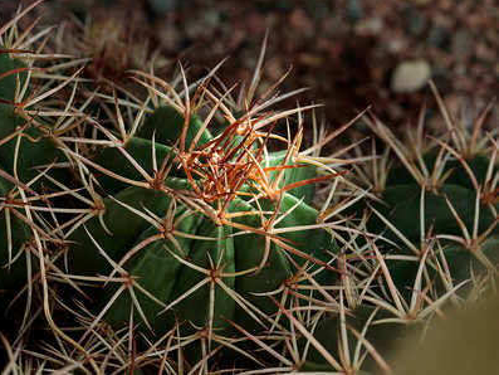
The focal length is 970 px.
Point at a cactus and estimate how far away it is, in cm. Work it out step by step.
Position in the image: (201, 224)
Edges: (73, 159), (334, 262)
Span in pixels = sqrt((334 - 73)^2 + (262 - 159)^2) = 281 px
Actual span ≈ 10.0 cm
Depth = focal length * actual span / span in pixels = 970 * 10.0 / 281 = 34.5 cm
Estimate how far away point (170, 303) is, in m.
0.34
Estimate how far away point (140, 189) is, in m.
0.35
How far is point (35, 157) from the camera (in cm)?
36.4
